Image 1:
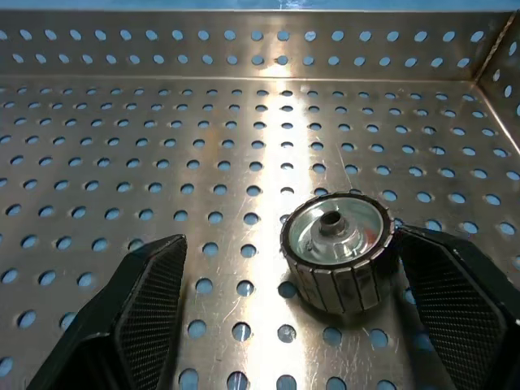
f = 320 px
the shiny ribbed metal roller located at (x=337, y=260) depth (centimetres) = 9
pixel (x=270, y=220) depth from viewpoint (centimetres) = 14
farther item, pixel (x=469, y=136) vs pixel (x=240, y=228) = pixel (x=469, y=136)
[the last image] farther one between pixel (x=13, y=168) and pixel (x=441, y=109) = pixel (x=441, y=109)
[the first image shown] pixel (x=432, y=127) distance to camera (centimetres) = 17
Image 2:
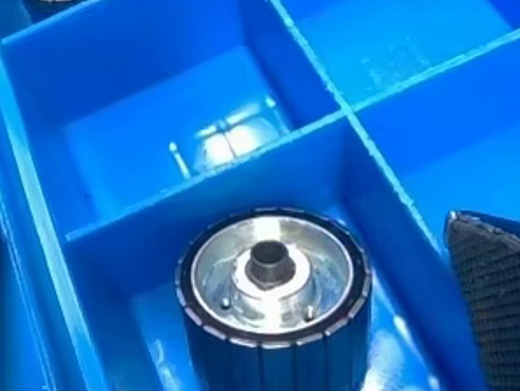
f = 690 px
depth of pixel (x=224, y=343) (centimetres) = 11
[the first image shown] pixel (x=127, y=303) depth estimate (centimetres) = 6
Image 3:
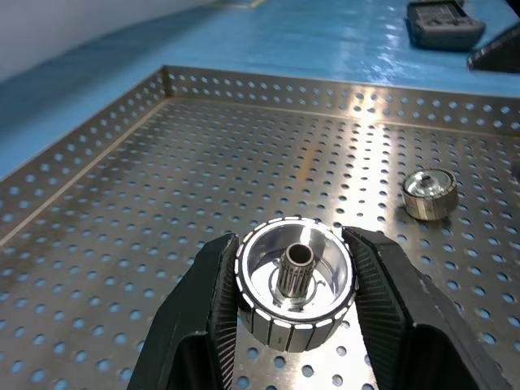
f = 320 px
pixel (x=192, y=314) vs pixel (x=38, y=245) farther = pixel (x=38, y=245)
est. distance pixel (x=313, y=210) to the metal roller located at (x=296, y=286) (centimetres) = 18
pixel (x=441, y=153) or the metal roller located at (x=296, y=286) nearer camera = metal roller located at (x=296, y=286)
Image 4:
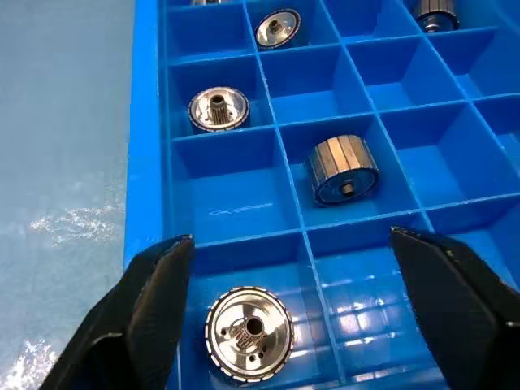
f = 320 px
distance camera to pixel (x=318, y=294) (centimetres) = 12
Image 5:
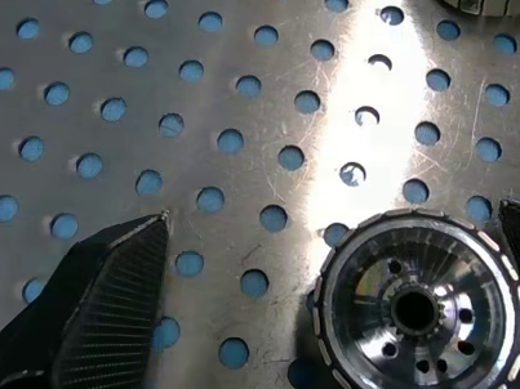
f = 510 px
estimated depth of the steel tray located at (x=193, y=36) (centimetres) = 13
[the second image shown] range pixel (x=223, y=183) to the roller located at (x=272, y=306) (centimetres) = 2
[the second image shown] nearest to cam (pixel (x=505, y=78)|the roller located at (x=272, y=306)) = roller located at (x=272, y=306)
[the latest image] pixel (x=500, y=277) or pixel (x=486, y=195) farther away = pixel (x=486, y=195)
